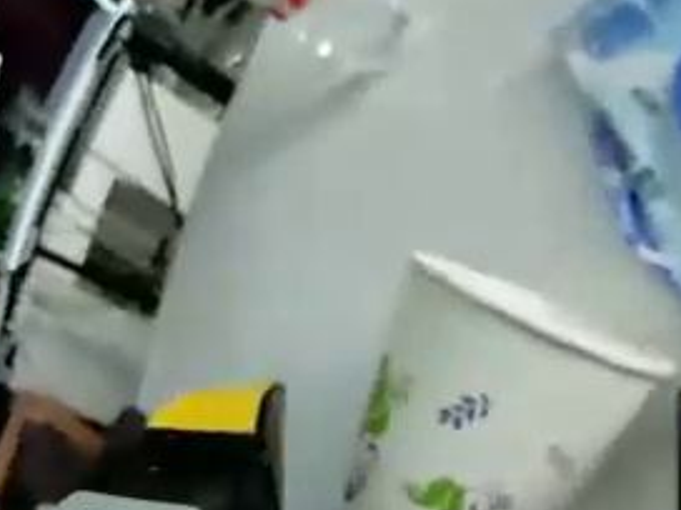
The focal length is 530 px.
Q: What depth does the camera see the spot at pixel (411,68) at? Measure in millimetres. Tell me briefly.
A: Maybe 282 millimeters.
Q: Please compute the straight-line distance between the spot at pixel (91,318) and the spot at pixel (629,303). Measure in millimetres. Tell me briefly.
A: Looks like 1621 millimeters.
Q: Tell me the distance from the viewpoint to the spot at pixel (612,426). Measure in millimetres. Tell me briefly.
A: 100 millimeters or so.
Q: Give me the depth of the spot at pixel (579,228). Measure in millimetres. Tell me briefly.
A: The spot at pixel (579,228) sits about 164 millimeters away.
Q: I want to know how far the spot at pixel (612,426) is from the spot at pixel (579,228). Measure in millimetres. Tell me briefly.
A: The distance is about 82 millimeters.
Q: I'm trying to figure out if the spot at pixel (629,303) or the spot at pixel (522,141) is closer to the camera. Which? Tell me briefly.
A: That would be the spot at pixel (629,303).
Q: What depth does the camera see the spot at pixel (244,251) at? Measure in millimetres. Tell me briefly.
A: It's about 355 millimeters away.
